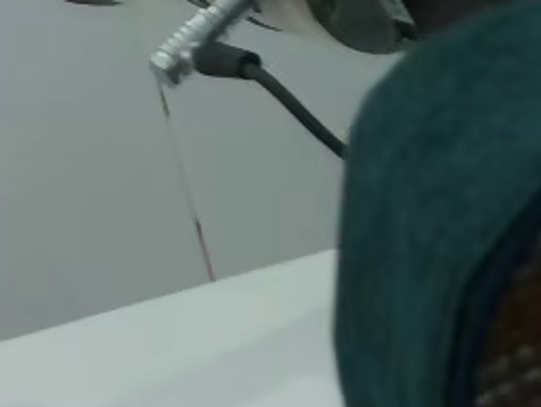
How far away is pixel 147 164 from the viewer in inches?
57.01

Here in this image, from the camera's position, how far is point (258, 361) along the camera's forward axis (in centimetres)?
59.6

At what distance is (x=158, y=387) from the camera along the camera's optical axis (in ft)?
1.932

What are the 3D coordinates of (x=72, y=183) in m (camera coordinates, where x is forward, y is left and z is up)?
(1.452, 0.228, 0.023)

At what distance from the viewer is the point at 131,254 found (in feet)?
4.856

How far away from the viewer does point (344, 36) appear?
0.361 metres

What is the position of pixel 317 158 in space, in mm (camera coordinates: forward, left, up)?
(1448, -54, 51)

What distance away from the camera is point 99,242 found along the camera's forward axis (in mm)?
1475

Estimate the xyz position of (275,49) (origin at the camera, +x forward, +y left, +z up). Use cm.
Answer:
(140.3, -0.6, 17.0)

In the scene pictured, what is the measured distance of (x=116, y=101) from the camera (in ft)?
4.672

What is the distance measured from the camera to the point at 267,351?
606mm

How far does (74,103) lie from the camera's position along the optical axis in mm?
1423
